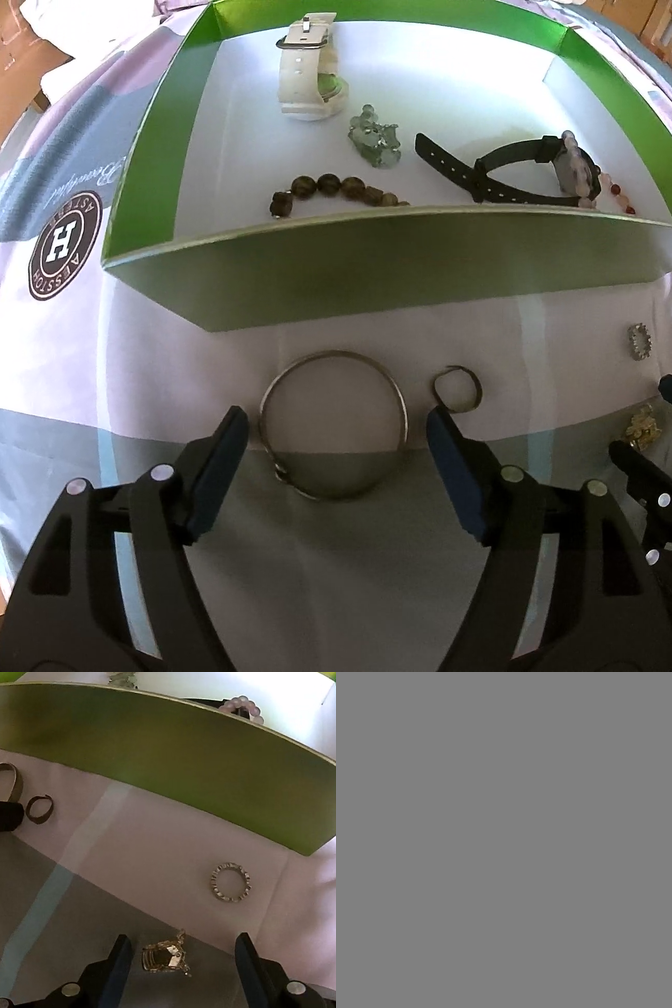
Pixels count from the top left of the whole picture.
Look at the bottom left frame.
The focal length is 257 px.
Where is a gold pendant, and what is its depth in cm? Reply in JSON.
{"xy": [166, 957], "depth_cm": 11.4}
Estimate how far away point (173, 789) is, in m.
0.139
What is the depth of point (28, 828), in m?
0.138
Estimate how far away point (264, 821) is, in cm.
13.3
